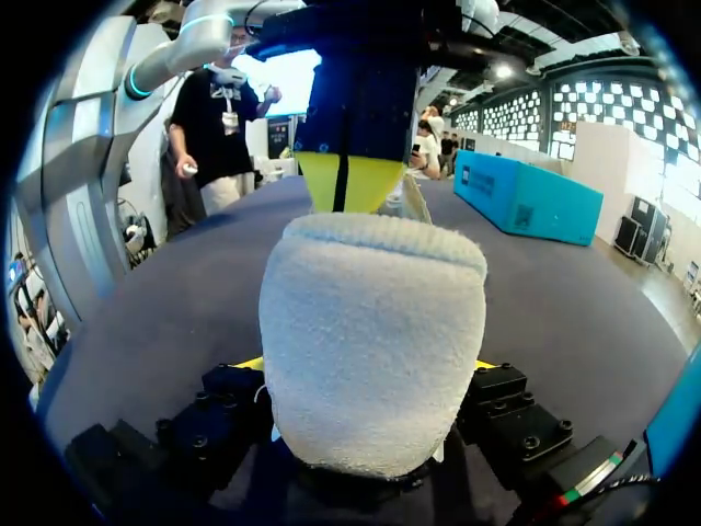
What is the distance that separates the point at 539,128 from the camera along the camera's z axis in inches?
159.06

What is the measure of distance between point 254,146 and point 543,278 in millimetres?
4718

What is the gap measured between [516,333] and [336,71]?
224mm

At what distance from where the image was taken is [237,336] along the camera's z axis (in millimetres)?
160

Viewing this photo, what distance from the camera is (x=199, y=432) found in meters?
0.04

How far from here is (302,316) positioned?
51 mm

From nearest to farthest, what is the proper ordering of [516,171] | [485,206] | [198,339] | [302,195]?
1. [198,339]
2. [516,171]
3. [485,206]
4. [302,195]

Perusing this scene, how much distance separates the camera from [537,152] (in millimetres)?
4299

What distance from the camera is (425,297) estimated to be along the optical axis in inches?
1.94

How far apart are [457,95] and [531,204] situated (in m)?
7.82

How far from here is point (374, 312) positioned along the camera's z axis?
4.9 centimetres

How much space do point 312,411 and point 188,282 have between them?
0.871ft

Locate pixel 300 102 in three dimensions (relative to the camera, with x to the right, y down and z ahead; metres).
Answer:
(-0.516, -1.322, 1.424)

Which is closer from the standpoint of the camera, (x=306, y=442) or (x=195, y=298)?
(x=306, y=442)

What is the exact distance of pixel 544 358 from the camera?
0.454 feet

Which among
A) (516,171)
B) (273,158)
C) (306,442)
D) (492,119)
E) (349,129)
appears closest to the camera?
(306,442)

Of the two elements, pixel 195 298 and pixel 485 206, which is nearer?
pixel 195 298

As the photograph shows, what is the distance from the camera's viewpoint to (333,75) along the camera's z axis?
0.07 m

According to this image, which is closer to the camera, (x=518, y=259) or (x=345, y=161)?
(x=345, y=161)

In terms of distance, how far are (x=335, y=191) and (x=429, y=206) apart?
17.99 inches

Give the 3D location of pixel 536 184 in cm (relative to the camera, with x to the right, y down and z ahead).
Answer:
(31.5, -15.7, 32.0)

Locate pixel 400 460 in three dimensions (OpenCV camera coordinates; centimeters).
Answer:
(0.9, 5.3, 4.7)

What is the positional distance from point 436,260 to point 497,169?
464 millimetres
